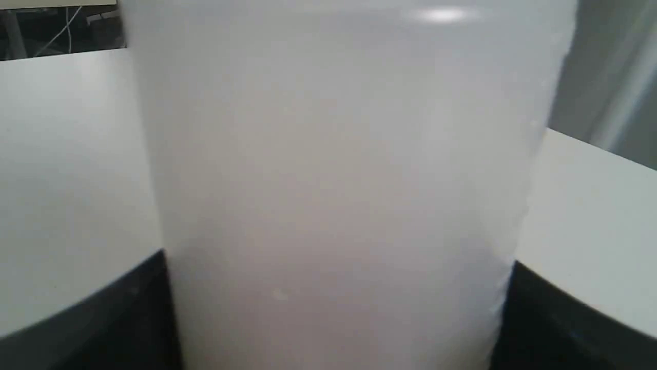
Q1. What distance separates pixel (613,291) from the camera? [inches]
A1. 9.1 in.

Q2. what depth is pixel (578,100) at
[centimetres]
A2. 93.8 cm.

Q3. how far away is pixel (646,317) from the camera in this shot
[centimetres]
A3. 21.5 cm.

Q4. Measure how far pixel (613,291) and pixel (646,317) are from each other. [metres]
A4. 0.019 m.

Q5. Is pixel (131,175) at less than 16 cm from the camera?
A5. No.

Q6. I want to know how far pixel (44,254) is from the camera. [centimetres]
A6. 21.9 cm.

